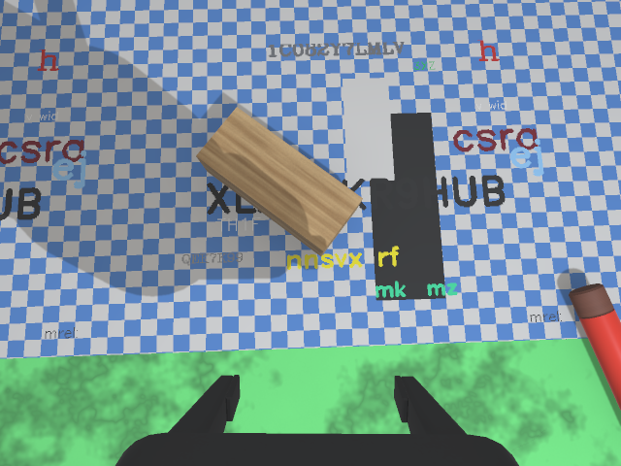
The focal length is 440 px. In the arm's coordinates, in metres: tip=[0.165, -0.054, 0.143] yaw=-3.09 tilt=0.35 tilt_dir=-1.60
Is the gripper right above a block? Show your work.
Block: at (278, 181)
Going straight down, the gripper lands at: (312, 358)
Gap right in the picture ~ -0.017 m
Gap up in the picture ~ 0.085 m
Picture right, in the arm's axes = (cos(yaw), sin(yaw)) = (cos(-3.09), sin(-3.09)) = (-0.999, -0.052)
Picture up, in the arm's axes = (-sin(yaw), cos(yaw)) = (0.052, -0.999)
Move = gap right * picture right + gap up * picture up = -0.017 * (-0.999, -0.052) + 0.085 * (0.052, -0.999) = (0.021, -0.084) m
Goal = tip + move = (0.165, -0.054) + (0.021, -0.084) = (0.186, -0.138) m
Length of the move = sqrt(0.021**2 + (-0.084)**2) = 0.087 m
Lined up (within 0.02 m)? 0.087 >= 0.02, so no
